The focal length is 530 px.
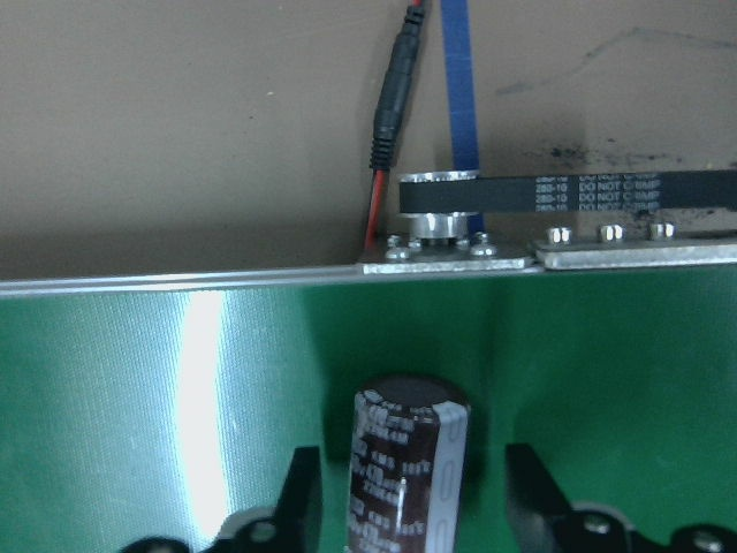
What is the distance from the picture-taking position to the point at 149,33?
0.206 meters

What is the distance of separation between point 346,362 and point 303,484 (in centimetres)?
3.6

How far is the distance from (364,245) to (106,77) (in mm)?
122

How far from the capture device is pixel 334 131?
8.19 inches

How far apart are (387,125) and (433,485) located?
0.126 m

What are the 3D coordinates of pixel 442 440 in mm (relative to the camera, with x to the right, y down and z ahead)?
(17, 43, 137)

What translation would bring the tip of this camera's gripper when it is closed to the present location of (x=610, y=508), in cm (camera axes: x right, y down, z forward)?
(6.0, 1.1, 0.0)

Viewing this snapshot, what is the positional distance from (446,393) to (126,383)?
9.6cm

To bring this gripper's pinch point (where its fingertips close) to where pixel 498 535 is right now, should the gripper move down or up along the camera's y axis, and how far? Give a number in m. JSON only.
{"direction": "down", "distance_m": 0.021}

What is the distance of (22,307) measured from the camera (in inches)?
6.31

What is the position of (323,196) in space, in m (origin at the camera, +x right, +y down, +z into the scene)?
(-0.021, -0.031, 0.213)

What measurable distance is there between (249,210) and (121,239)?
0.182 ft

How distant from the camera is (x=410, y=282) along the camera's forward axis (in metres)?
0.148

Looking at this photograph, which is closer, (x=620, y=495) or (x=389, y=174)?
(x=620, y=495)

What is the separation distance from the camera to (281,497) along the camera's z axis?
0.414 ft

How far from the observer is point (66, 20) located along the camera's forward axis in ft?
0.677

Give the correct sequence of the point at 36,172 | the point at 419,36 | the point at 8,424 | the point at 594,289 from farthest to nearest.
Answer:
the point at 36,172, the point at 419,36, the point at 8,424, the point at 594,289

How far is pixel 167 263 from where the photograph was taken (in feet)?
0.725

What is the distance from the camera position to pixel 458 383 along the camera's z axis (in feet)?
0.507

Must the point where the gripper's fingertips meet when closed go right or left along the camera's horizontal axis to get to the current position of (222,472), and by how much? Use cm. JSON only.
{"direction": "left", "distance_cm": 5.8}

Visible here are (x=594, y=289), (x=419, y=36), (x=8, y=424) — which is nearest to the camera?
(x=594, y=289)

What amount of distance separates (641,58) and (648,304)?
10.5cm

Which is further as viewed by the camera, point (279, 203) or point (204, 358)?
point (279, 203)

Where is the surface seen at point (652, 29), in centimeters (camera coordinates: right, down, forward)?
(10.2, -9.0, 19.5)

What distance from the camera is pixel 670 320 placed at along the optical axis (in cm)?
14.8

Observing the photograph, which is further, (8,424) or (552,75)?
(552,75)

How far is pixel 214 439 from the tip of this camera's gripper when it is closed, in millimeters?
61
